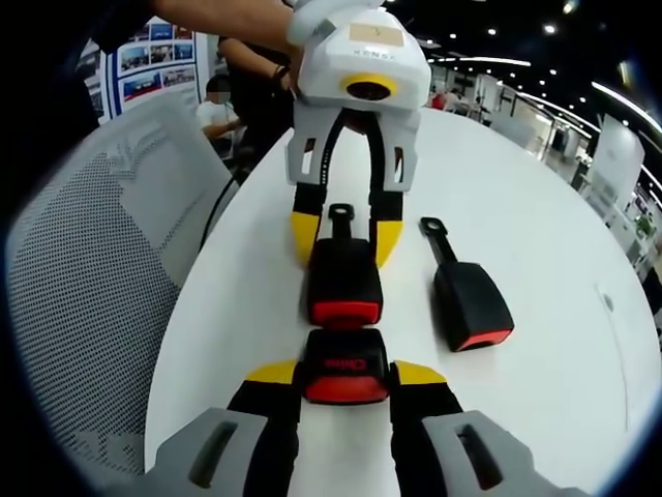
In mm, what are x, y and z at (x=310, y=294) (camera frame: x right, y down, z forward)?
(-19, 26, 144)

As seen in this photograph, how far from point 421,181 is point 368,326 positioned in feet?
0.86

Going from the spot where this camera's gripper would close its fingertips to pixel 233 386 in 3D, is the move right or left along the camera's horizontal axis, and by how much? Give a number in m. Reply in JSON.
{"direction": "left", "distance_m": 0.079}

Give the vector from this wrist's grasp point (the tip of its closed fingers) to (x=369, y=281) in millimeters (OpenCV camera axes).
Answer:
(17, -44, 26)

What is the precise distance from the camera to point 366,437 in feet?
0.34

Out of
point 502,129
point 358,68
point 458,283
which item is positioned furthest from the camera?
point 502,129

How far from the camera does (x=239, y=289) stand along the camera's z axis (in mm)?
179

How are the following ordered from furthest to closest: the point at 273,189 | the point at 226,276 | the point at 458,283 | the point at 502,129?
the point at 502,129 > the point at 273,189 > the point at 226,276 > the point at 458,283

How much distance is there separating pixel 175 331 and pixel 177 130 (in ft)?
0.82

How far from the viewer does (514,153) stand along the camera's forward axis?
62.7 centimetres

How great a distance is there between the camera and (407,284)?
185 mm

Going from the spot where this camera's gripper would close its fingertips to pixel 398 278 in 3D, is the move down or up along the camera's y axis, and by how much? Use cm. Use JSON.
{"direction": "up", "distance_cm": 4.2}

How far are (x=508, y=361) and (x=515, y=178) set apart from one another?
512 millimetres

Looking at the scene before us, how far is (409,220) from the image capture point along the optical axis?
0.817 ft

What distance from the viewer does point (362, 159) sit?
14.70 inches

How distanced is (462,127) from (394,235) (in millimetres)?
997

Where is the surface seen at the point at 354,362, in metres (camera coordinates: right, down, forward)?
(0.008, 0.060, 0.113)

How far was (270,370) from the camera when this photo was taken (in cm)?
8.7

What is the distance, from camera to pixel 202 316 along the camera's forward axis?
0.16 metres

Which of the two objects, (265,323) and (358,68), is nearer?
(358,68)

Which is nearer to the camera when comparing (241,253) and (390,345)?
(390,345)

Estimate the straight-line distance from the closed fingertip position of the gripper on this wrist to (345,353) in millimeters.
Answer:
11

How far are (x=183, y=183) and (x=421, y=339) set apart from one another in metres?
0.32

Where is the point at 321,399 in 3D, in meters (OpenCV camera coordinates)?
(-0.010, 0.082, 0.106)

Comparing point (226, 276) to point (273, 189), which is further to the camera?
point (273, 189)

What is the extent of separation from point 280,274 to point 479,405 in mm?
199

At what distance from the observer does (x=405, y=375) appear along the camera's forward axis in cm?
8.7
